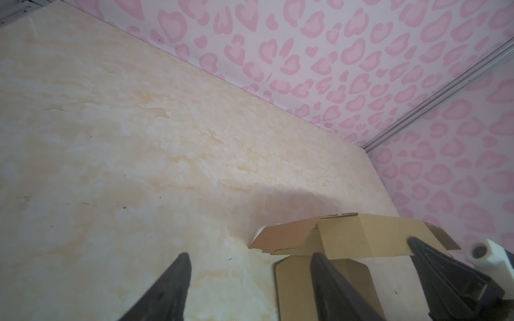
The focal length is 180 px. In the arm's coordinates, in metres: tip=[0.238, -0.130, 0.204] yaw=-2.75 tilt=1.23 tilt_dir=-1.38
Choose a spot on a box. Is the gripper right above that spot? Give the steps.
Box: at (345, 236)
Spot straight below the gripper: (170, 300)
Gap right in the picture ~ 0.152 m
Gap up in the picture ~ 0.050 m
Picture right, in the arm's axes = (cos(yaw), sin(yaw)) = (cos(-2.75), sin(-2.75)) = (-0.924, -0.382)
Picture up, in the arm's axes = (-sin(yaw), cos(yaw)) = (0.382, -0.924)
Move = gap right * picture right + gap up * picture up = 0.152 * (-0.924, -0.382) + 0.050 * (0.382, -0.924) = (-0.121, -0.104) m
Goal = tip + move = (0.238, -0.130) + (-0.121, -0.104) = (0.117, -0.234) m
Length of the move = sqrt((-0.121)**2 + (-0.104)**2) = 0.160 m
Lined up (within 0.02 m)? 0.160 >= 0.02, so no
